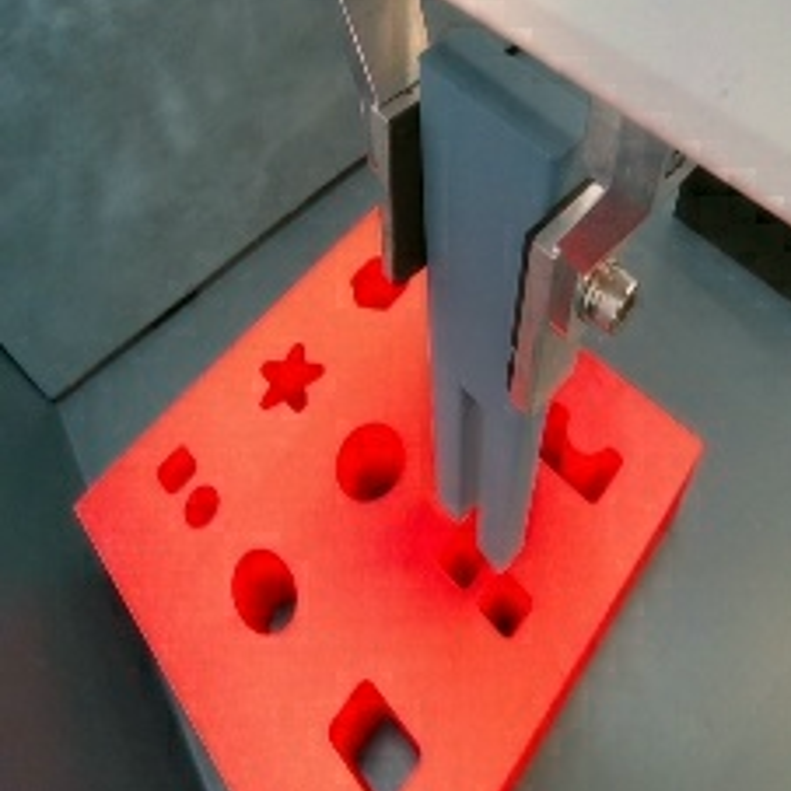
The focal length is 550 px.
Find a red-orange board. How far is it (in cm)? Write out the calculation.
Position in the image: (281, 547)
Edges: (151, 430), (561, 693)
Apparent size = √((561 − 151)² + (693 − 430)²) = 487 px
Real size ≈ 23.7 cm
Depth = focal length × real size / apparent size = 550 × 23.7 / 487 = 26.8 cm
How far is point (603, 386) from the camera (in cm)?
28.7
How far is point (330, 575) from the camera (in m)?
0.256
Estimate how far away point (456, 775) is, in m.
0.216
